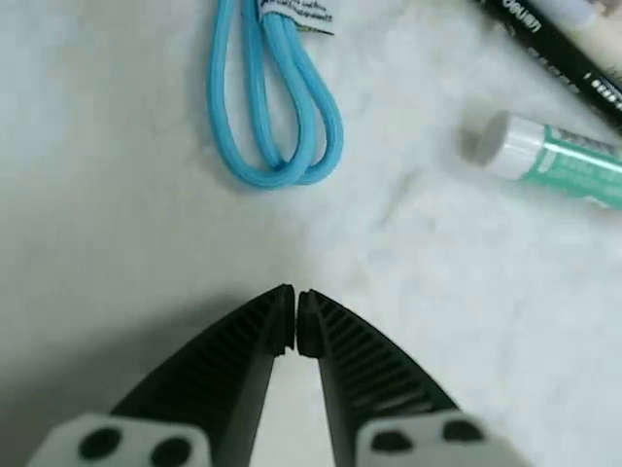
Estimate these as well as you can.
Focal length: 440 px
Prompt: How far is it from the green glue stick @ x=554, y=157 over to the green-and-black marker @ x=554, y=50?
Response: ~43 mm.

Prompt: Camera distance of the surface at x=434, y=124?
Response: ~152 mm.

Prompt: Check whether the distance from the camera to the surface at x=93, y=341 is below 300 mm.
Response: Yes.

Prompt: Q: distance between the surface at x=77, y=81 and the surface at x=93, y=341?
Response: ~80 mm.

